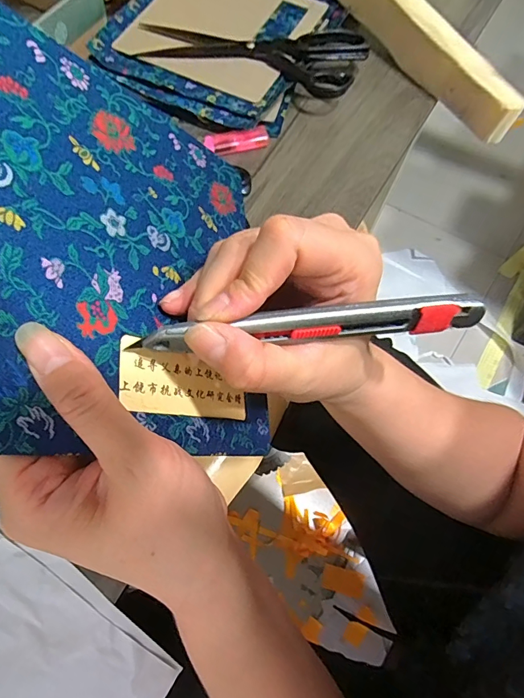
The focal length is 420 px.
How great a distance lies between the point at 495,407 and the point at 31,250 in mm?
343

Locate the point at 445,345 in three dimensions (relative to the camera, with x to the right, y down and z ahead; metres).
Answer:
(0.465, 0.011, 1.214)

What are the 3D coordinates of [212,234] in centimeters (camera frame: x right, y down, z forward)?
(-3.0, -6.0, 23.9)

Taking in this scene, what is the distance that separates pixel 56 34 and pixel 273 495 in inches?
34.96

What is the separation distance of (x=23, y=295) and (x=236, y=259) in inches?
3.27

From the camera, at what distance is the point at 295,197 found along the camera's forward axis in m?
0.435

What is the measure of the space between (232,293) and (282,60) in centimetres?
42.5

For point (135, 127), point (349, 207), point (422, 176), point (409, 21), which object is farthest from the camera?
point (422, 176)

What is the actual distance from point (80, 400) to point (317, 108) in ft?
1.510

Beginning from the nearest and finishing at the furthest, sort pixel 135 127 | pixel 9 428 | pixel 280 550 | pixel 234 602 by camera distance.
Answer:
pixel 9 428, pixel 234 602, pixel 135 127, pixel 280 550

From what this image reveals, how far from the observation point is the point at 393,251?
4.573 feet

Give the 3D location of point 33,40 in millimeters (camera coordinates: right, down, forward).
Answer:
(-97, -126, 181)

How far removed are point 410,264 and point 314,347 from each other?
3.998 feet

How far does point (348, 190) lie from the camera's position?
451 mm

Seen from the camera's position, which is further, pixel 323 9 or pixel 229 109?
pixel 323 9

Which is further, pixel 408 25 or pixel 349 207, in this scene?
pixel 408 25

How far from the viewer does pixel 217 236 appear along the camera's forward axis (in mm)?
245

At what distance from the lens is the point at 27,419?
0.137m

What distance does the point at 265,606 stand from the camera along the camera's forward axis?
188 mm

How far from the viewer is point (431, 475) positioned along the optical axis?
1.003ft

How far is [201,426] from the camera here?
0.630 feet

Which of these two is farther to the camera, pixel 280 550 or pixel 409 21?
pixel 280 550

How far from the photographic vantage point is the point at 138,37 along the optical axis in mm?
495
